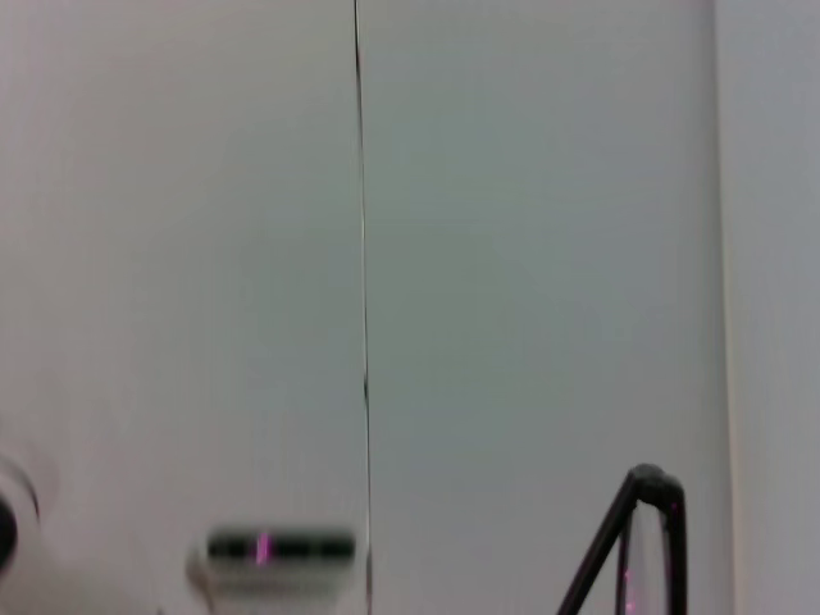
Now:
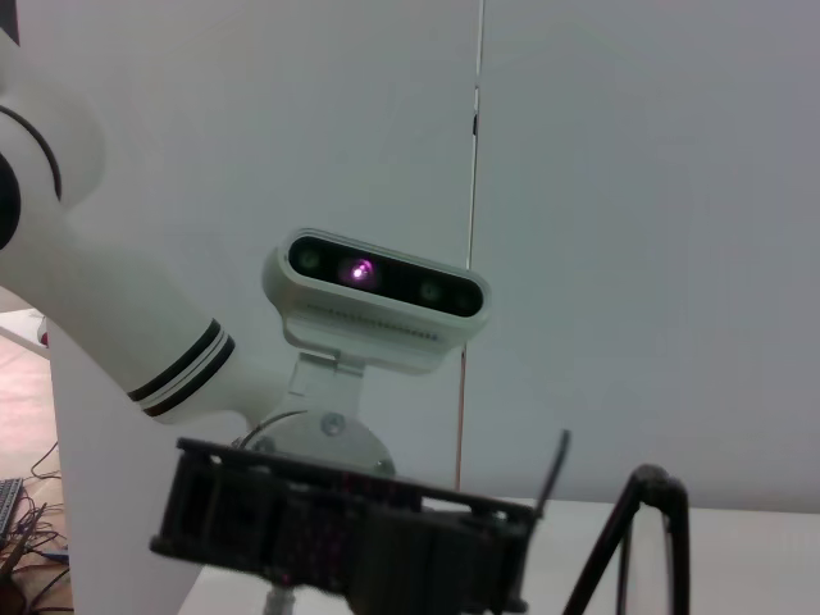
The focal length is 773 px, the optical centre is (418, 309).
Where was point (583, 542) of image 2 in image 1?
out of view
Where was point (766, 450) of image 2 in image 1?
out of view
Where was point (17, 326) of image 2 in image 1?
out of view
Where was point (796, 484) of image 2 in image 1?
out of view
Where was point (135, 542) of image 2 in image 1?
out of view
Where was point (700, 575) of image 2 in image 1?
out of view
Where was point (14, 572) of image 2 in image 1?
out of view
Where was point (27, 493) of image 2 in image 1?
out of view
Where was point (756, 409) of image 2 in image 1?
out of view
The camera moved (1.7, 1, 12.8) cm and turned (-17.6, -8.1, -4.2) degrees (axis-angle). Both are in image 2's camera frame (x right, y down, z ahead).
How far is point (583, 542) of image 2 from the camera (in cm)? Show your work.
Match in image 1: out of view, so can't triangulate
Estimated depth ≈ 66.4 cm
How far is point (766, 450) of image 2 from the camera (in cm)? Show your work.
Match in image 1: out of view, so can't triangulate
Estimated depth ≈ 75.0 cm
